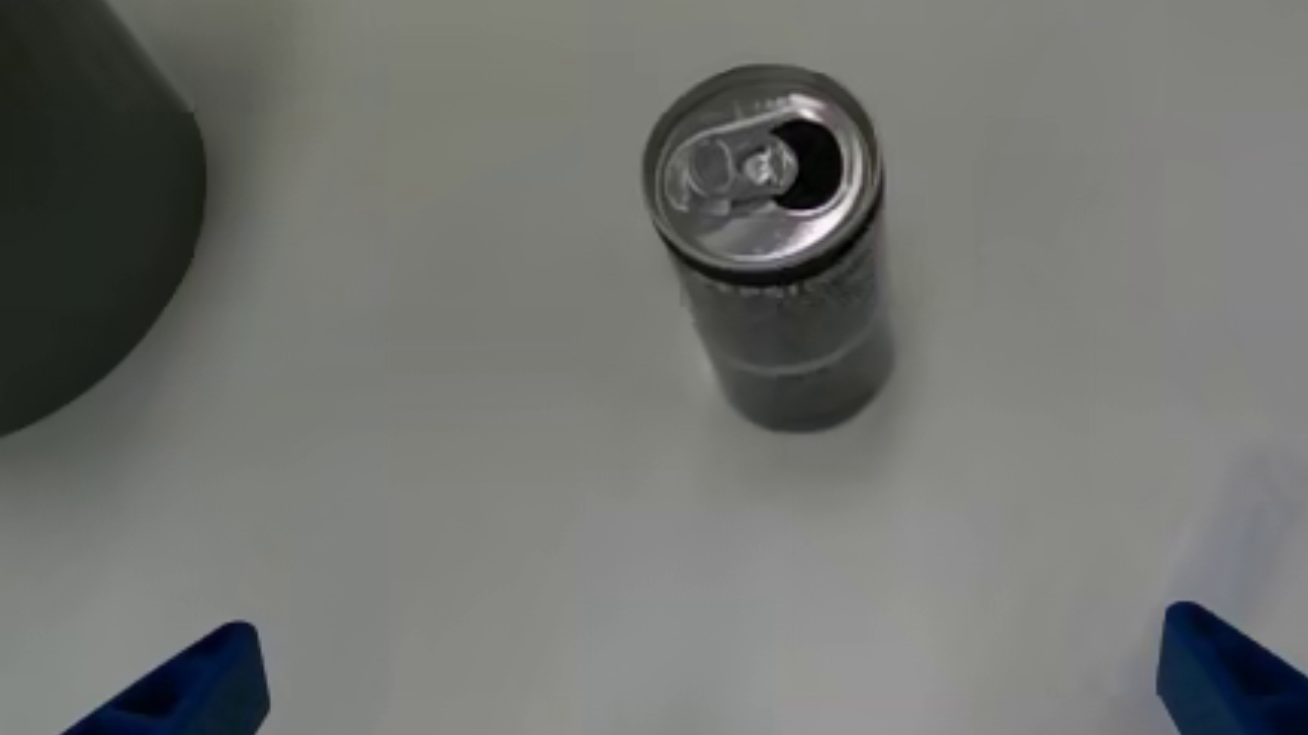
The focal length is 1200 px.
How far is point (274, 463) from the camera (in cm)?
36.1
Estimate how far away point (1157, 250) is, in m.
0.345
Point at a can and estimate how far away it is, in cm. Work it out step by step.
Position in the image: (772, 217)
Edge pixels: (672, 253), (881, 242)
Size in pixels = √((881 - 672)² + (253 - 242)²) = 209 px
Actual size ≈ 4.6 cm
Depth = focal length × actual size / size in pixels = 1200 × 4.6 / 209 = 26.4 cm
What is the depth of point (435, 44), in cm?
42.1
